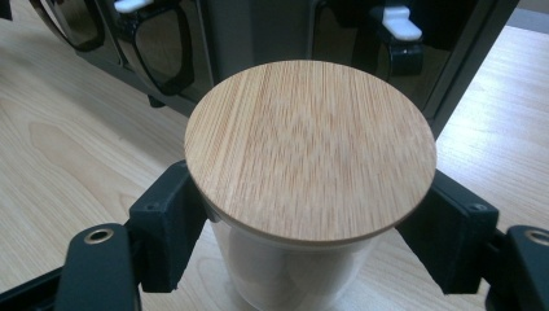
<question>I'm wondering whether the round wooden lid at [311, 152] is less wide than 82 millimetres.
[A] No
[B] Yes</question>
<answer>B</answer>
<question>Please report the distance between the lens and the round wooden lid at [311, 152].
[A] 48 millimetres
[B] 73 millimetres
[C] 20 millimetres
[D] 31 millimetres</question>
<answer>B</answer>
